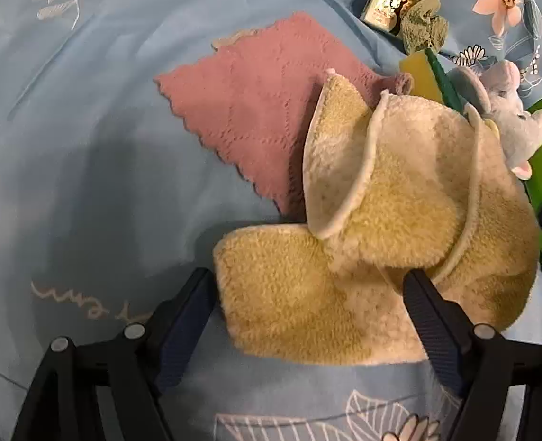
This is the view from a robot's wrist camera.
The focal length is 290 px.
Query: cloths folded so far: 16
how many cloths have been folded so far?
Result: 16 cloths have been folded so far.
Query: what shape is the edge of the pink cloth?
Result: scalloped, zigzag-like
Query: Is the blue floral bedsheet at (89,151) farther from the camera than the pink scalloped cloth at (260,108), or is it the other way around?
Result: The pink scalloped cloth.
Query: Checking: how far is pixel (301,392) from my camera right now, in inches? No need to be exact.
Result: About 4 in.
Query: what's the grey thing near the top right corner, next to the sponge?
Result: a plush toy mouse
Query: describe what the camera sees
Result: A crumpled yellow cloth and a pink cloth lie on a blue patterned sheet, with a plush toy and other small items at the top right and black gripper fingers at the bottom.
